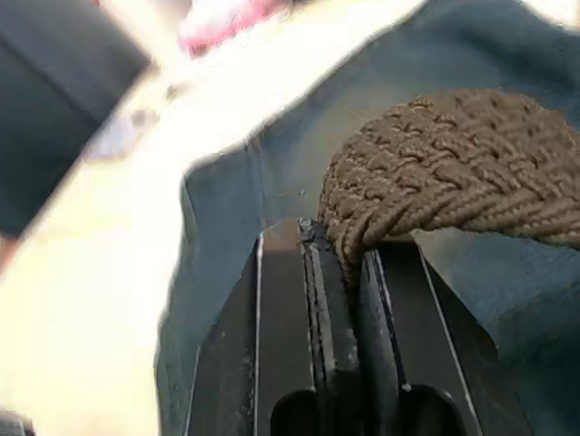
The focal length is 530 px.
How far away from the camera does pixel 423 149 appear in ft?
0.249

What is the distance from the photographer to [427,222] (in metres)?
0.071

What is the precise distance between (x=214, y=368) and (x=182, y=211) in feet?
1.217

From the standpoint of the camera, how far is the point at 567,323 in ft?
0.494

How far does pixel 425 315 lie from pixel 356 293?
13 millimetres

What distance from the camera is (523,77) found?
246mm

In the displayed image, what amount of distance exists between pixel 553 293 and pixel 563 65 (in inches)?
4.65

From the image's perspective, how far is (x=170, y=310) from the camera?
33.1 cm

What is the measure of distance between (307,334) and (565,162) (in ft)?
0.141

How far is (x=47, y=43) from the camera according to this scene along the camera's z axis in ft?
3.009

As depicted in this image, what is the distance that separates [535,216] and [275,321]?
0.119ft

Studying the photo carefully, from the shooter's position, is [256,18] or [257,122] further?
[256,18]

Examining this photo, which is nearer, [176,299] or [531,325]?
[531,325]

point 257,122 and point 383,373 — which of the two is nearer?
point 383,373

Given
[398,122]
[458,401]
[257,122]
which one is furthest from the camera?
[257,122]

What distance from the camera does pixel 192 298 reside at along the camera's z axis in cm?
32.2

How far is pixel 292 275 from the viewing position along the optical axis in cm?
7.1

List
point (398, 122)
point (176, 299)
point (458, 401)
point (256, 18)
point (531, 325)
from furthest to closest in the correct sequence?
point (256, 18), point (176, 299), point (531, 325), point (398, 122), point (458, 401)

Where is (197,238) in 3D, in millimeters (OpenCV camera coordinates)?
(-66, 14, 377)

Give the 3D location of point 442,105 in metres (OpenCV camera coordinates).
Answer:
(0.023, -0.017, 0.079)

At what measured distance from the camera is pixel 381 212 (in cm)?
7.4

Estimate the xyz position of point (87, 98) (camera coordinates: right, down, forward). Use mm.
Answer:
(-346, -205, 908)

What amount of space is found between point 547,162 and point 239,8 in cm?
58.9
